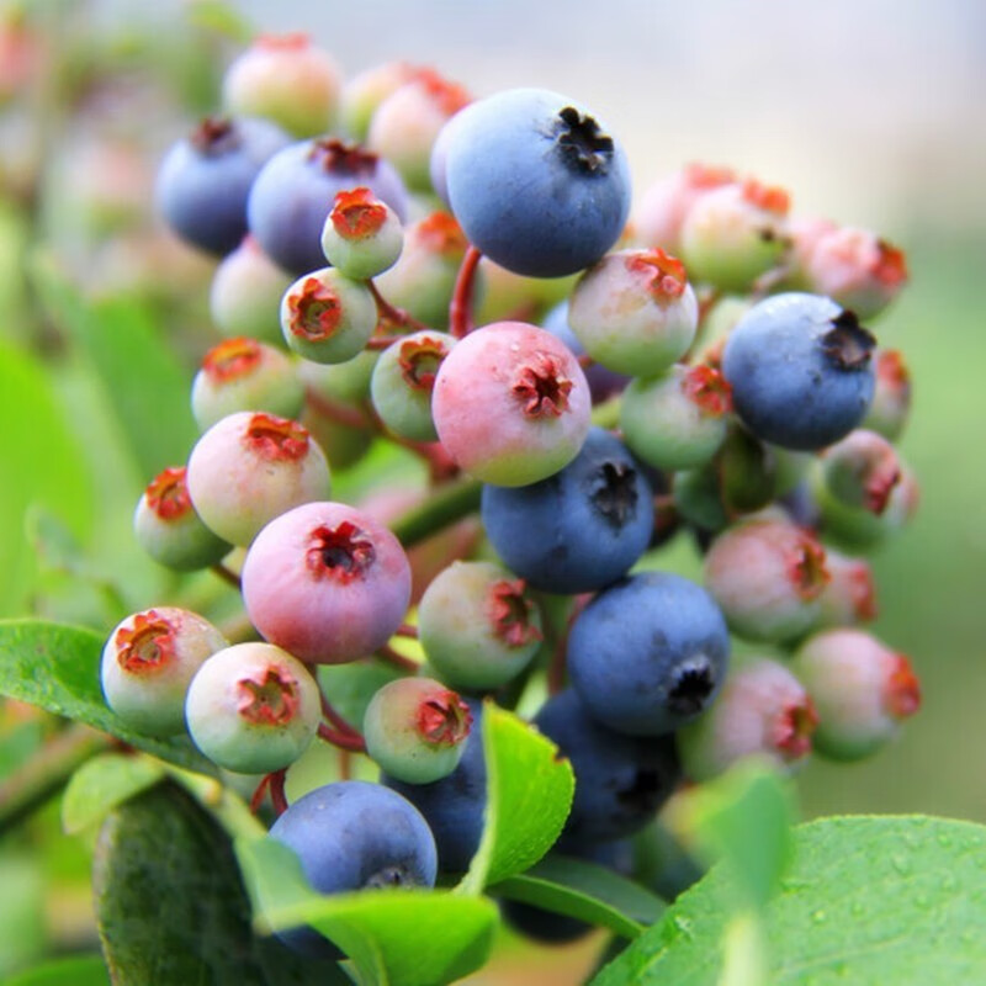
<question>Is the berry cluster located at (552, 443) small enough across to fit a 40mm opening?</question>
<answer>No</answer>
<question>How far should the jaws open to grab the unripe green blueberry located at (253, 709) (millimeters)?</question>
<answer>10mm</answer>
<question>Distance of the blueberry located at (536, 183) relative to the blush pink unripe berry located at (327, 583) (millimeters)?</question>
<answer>38mm</answer>
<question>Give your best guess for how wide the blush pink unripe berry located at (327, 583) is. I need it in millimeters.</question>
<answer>13mm</answer>
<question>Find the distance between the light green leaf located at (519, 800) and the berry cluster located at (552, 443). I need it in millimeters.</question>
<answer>31mm</answer>
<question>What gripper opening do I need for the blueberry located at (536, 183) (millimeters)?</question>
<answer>14mm</answer>
